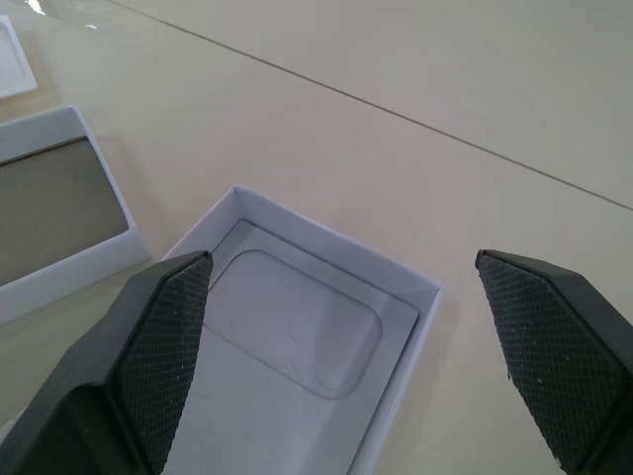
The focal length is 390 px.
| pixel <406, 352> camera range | 5.9 inches |
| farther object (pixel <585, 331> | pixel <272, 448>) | pixel <272, 448> |
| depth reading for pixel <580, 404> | 2.5 inches |
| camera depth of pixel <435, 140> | 8.9 inches |
